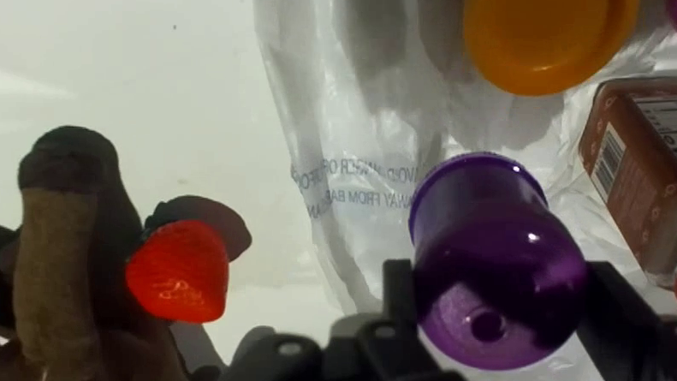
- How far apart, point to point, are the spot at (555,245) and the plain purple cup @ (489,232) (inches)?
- 0.6 in
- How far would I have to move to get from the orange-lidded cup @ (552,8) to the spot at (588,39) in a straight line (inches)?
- 0.6 in
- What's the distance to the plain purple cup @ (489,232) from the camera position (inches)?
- 6.0 in
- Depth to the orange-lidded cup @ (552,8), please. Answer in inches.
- 7.0 in
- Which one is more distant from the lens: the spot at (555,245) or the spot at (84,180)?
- the spot at (84,180)
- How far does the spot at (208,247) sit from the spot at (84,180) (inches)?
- 2.2 in
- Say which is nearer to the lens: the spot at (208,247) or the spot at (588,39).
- the spot at (588,39)
